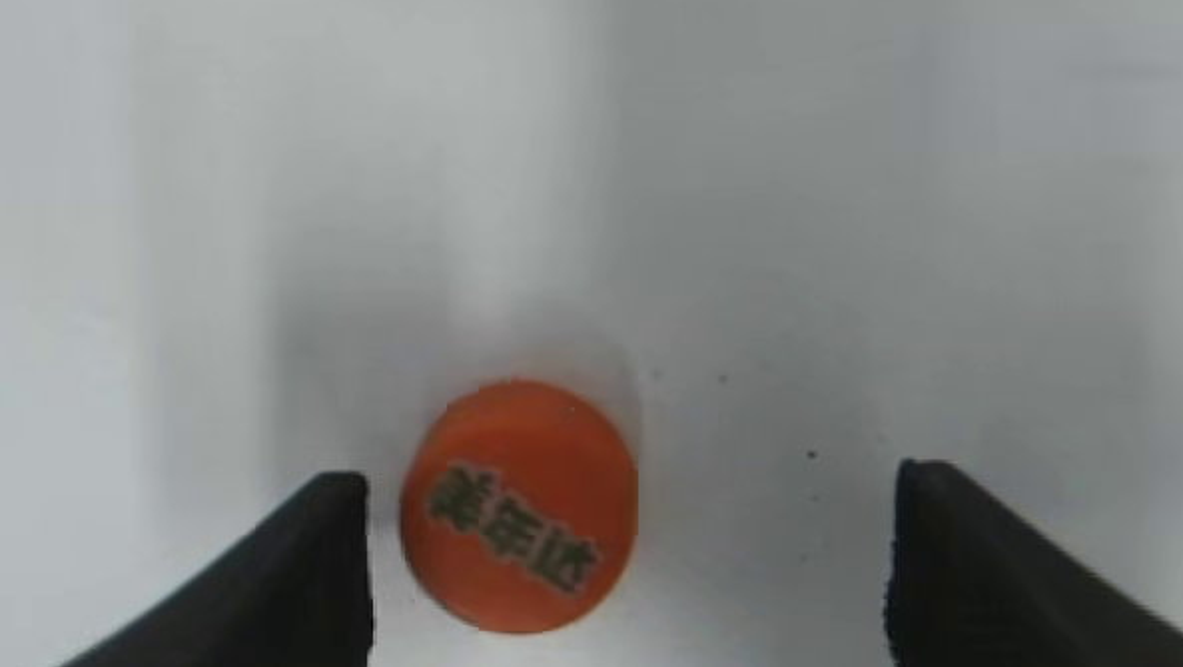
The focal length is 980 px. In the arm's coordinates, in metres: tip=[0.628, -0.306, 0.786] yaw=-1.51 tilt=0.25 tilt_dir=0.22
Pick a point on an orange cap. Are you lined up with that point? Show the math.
Orange cap: at (521, 506)
Going straight down, the gripper lands at: (633, 544)
Gap right in the image ≈ -0.012 m
Gap up in the image ≈ 0.011 m
Image right, in the arm's axes = (cos(yaw), sin(yaw)) = (cos(-1.51), sin(-1.51)) = (0.061, -0.998)
Image up, in the arm's axes = (-sin(yaw), cos(yaw)) = (0.998, 0.061)
Move = gap right × image right + gap up × image up = -0.012 × (0.061, -0.998) + 0.011 × (0.998, 0.061) = (0.010, 0.013) m
Target = tip + move = (0.628, -0.306) + (0.010, 0.013) = (0.638, -0.293) m
Length of the move = √(0.010² + 0.013²) = 0.016 m
Lined up (within 0.02 m)? 0.016 < 0.02, so yes
